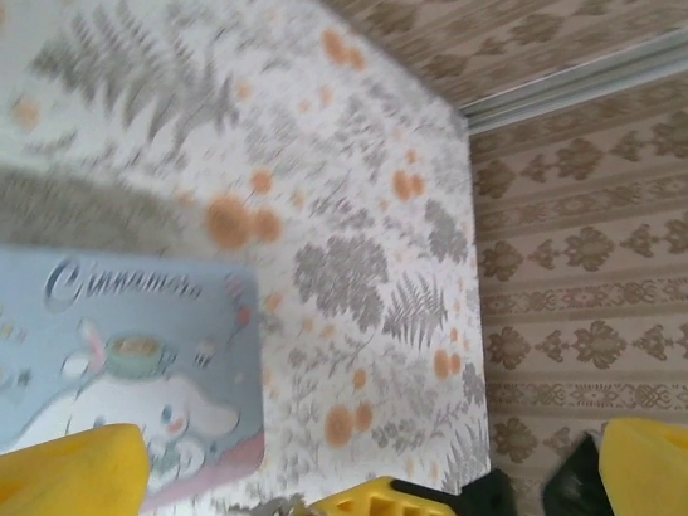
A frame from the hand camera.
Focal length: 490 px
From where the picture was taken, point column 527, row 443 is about 722 mm away.
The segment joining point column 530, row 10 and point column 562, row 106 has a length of 203 mm.
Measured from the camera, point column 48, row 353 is 219 mm away.
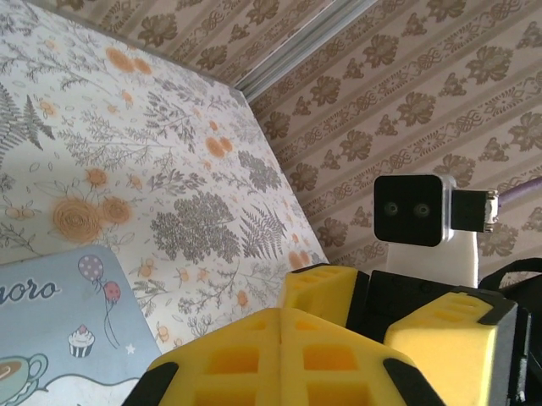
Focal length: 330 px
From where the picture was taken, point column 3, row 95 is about 293 mm away.
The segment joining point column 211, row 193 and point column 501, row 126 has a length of 518 mm.
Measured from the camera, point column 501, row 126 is 578 mm away.
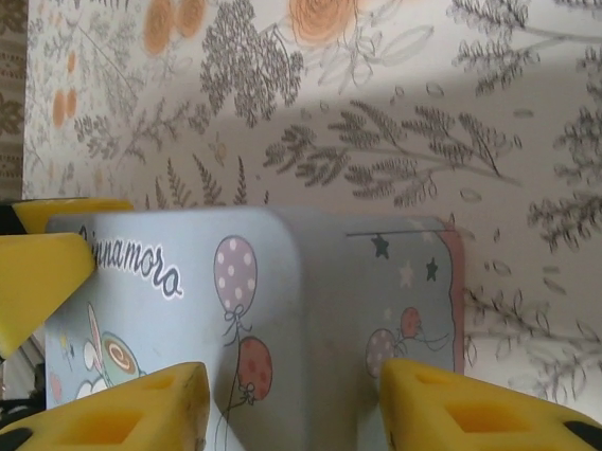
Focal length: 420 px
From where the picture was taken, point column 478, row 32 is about 127 mm away.
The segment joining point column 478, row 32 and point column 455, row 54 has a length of 9 mm.
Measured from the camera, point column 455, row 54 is 132 mm away.
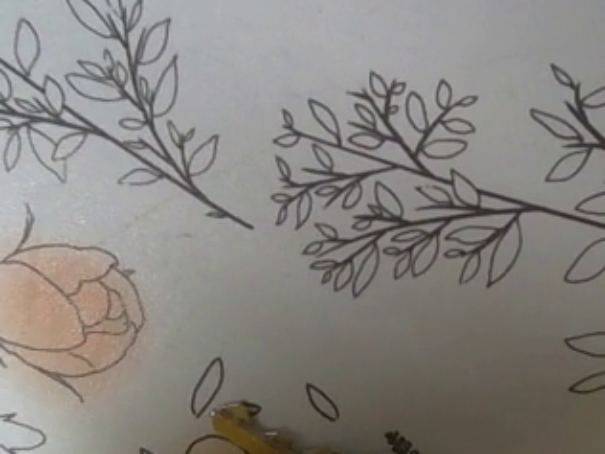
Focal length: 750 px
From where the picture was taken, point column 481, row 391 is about 84 mm away.
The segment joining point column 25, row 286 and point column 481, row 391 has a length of 54 mm.
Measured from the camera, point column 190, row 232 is 85 mm away.
